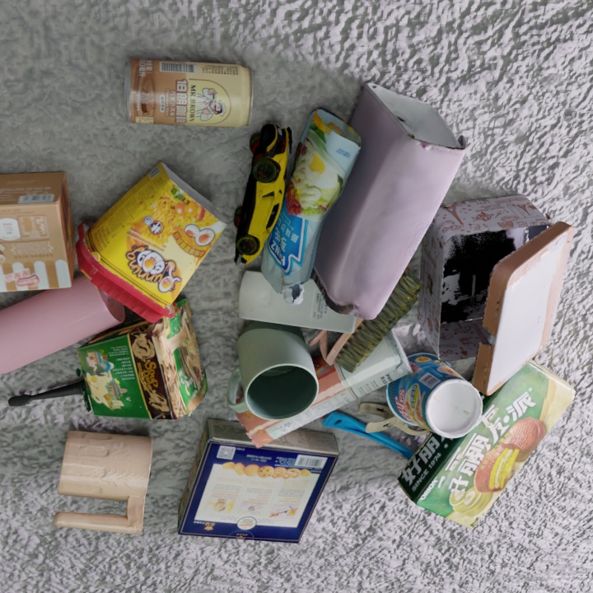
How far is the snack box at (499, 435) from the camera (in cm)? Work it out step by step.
Edges: (539, 364), (425, 509)
True size ≈ 24.5 cm
Size in the image = √((539 − 425)² + (509 − 364)²) = 184 px
Focal length ≈ 760 px
Distance = focal length × true size ÷ size in the image = 760 × 24.5 ÷ 184 = 101.2 cm
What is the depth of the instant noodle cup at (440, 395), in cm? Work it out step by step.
Edges: (395, 380), (467, 433)
True size ≈ 11.0 cm
Size in the image = √((467 − 395)² + (433 − 380)²) = 89 px
Distance = focal length × true size ÷ size in the image = 760 × 11.0 ÷ 89 = 93.9 cm
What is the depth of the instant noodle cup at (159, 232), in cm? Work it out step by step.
Edges: (194, 189), (106, 293)
True size ≈ 13.8 cm
Size in the image = √((194 − 106)² + (293 − 189)²) = 136 px
Distance = focal length × true size ÷ size in the image = 760 × 13.8 ÷ 136 = 77.1 cm
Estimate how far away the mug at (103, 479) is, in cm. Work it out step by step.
Edges: (109, 433), (98, 531)
True size ≈ 12.0 cm
Size in the image = √((109 − 98)² + (531 − 433)²) = 99 px
Distance = focal length × true size ÷ size in the image = 760 × 12.0 ÷ 99 = 92.1 cm
